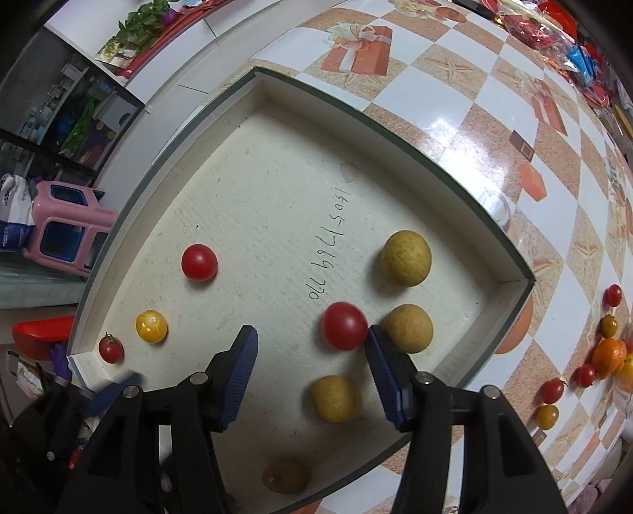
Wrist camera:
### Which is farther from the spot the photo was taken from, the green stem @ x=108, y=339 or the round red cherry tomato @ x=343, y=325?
My answer is the green stem.

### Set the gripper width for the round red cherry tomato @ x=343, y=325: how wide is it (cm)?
It's about 2.3 cm across.

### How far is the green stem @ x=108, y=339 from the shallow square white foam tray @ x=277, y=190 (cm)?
Close to 17.2 cm.

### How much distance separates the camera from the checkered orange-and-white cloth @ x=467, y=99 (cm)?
Around 12.7 cm.

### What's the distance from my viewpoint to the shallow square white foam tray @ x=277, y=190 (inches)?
Estimated at 5.4 in.

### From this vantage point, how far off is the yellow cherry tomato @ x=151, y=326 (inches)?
Looks like 5.0 in.

